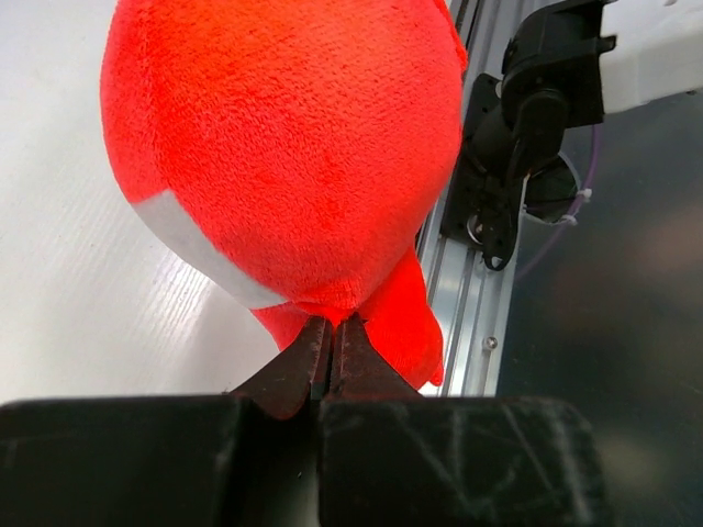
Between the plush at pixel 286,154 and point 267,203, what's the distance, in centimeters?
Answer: 1.3 cm
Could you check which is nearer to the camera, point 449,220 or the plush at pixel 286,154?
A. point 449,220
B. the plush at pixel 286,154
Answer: B
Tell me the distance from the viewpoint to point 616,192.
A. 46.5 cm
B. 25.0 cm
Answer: A
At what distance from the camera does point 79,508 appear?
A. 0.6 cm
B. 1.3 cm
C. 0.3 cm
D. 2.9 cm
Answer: D
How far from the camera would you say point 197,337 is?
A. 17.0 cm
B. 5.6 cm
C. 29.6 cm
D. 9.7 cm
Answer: C
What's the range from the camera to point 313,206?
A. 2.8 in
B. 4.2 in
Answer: B
